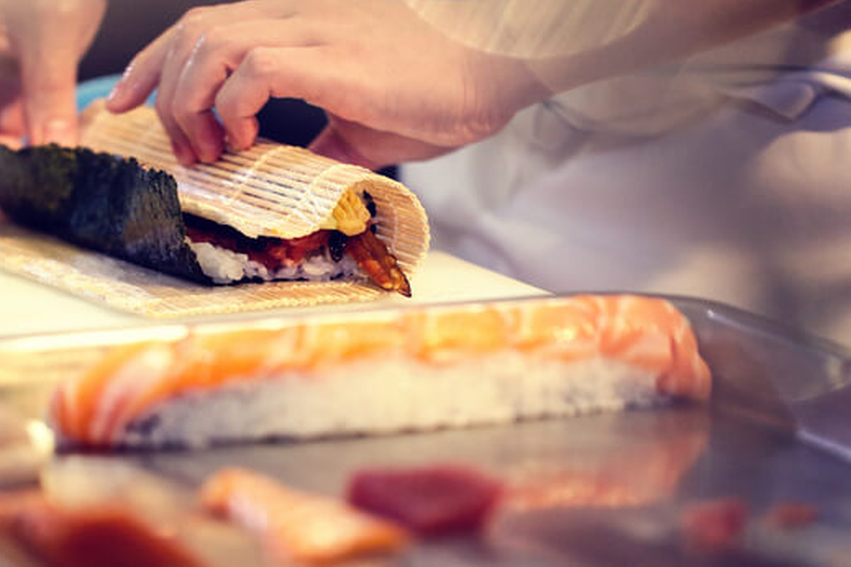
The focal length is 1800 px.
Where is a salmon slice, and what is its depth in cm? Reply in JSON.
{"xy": [382, 340], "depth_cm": 48.8}
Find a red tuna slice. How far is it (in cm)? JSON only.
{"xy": [427, 497], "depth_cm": 42.0}
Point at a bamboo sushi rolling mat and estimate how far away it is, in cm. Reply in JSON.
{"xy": [117, 272], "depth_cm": 69.0}
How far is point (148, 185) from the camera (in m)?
0.687
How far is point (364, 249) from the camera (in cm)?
68.3
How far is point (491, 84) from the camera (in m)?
0.722
